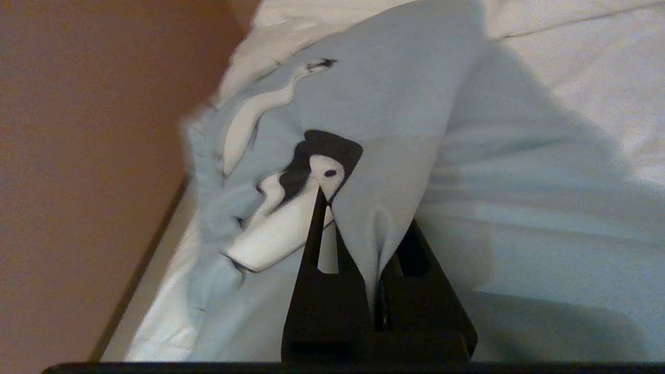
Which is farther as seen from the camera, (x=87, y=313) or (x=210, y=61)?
(x=210, y=61)

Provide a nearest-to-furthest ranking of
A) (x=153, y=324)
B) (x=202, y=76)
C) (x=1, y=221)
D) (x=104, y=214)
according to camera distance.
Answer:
1. (x=153, y=324)
2. (x=1, y=221)
3. (x=104, y=214)
4. (x=202, y=76)

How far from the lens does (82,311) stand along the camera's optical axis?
121.7cm

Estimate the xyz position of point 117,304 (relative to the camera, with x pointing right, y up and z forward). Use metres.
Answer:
(-0.881, -0.465, 1.341)

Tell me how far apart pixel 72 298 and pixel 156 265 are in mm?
344

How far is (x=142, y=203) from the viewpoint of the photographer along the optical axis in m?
1.463

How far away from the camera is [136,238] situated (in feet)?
4.697

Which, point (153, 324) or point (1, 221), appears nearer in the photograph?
point (153, 324)

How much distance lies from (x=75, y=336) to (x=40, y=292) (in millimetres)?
213

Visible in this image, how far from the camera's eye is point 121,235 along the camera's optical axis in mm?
1366

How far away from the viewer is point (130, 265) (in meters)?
1.403

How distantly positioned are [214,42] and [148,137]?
2.523 ft

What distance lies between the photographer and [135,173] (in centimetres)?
143.2

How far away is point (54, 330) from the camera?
1.133m

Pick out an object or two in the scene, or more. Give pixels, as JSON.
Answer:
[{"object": "penguin pillow", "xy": [394, 104]}]

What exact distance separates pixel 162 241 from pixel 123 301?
11.73 inches

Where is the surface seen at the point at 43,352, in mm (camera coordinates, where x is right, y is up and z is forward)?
(-969, -542, 1102)

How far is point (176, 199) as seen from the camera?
5.393 ft
